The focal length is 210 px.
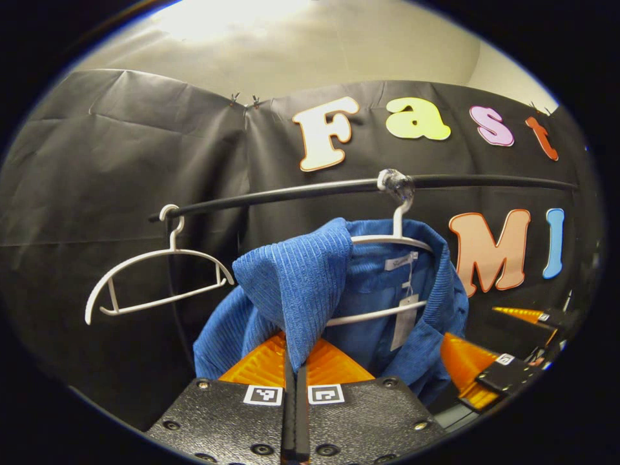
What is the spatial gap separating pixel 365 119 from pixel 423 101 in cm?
25.8

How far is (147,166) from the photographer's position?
0.403 metres

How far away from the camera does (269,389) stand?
0.058 metres

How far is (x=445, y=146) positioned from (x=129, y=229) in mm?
911

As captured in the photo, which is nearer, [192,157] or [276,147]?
[192,157]

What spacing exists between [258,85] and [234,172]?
0.703m

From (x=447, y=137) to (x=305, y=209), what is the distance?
57.0 cm

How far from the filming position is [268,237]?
735 mm

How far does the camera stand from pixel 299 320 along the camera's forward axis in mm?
103

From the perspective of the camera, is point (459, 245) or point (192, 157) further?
point (192, 157)

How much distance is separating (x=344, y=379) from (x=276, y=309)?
2.45 inches

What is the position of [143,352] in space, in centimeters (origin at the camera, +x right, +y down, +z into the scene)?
(-41.4, 35.0, 30.4)

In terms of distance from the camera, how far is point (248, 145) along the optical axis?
83.4 cm

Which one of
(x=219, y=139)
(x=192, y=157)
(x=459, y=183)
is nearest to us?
(x=459, y=183)

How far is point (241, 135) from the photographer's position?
2.629ft

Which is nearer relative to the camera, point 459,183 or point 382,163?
point 459,183

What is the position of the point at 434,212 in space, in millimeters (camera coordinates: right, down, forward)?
(353, -64, 508)

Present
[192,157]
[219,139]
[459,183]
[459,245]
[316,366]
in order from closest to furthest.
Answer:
[316,366], [459,183], [459,245], [192,157], [219,139]

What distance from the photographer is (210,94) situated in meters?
0.649

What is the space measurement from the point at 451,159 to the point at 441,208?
18.5 cm

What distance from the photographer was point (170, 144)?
0.477 metres

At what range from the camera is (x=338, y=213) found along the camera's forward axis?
25.49 inches

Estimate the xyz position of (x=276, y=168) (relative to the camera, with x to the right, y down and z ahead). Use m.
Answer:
(-0.126, -0.284, 0.760)
